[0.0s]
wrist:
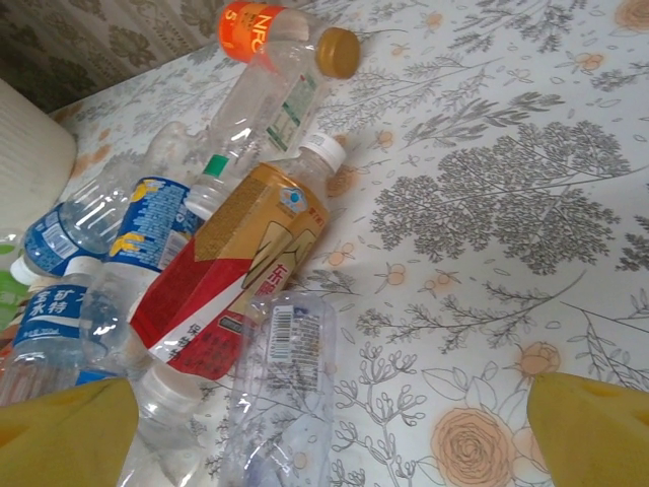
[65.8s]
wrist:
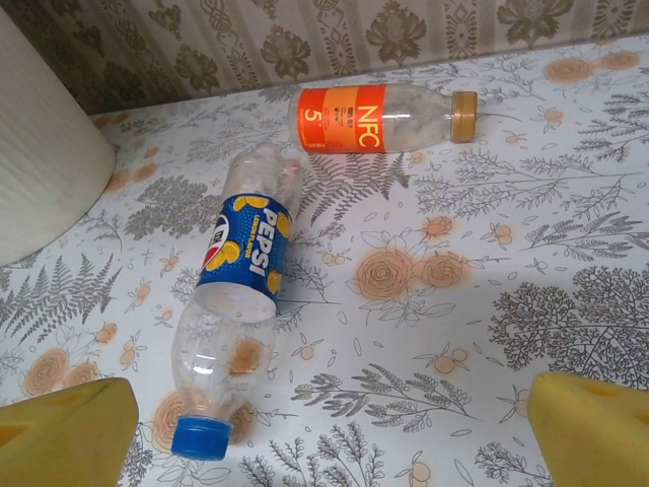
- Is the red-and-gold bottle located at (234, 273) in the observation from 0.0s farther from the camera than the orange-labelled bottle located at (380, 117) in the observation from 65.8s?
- no
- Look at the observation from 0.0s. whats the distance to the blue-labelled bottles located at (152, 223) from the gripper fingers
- 257 mm
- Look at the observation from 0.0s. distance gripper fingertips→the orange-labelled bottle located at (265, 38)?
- 353 mm
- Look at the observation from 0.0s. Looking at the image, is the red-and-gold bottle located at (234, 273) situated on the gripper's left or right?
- left
